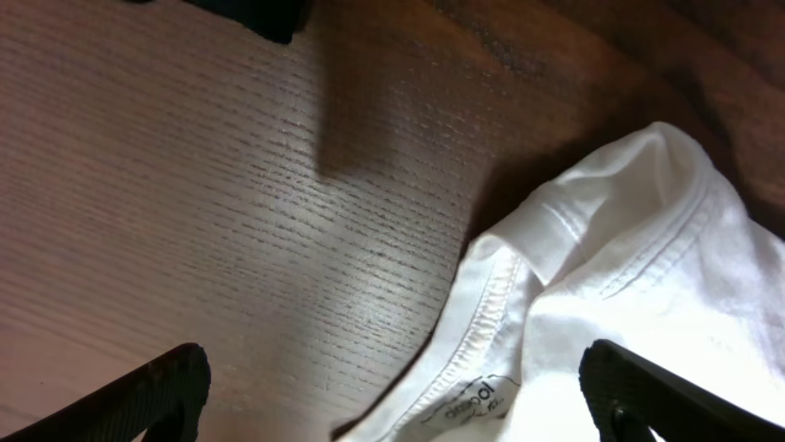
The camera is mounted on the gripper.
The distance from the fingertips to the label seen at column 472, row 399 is 10.2 cm.
